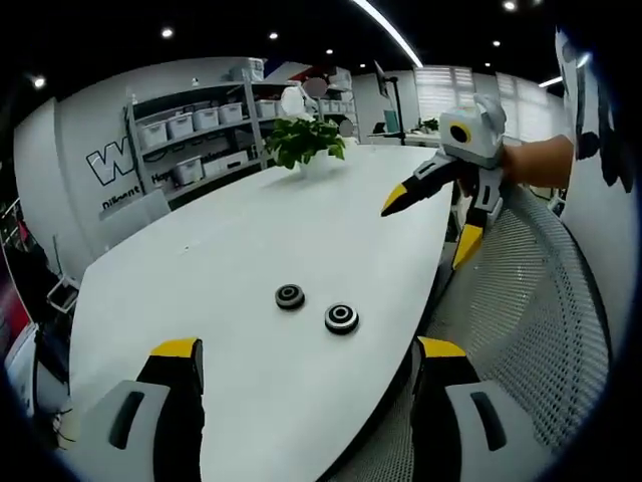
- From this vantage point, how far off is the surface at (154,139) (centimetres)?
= 144.3
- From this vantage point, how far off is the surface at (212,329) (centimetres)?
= 28.3
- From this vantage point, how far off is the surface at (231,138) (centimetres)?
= 259.1
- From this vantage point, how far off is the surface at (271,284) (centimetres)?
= 36.0
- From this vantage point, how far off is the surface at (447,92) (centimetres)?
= 340.5
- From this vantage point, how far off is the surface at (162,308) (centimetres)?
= 32.9
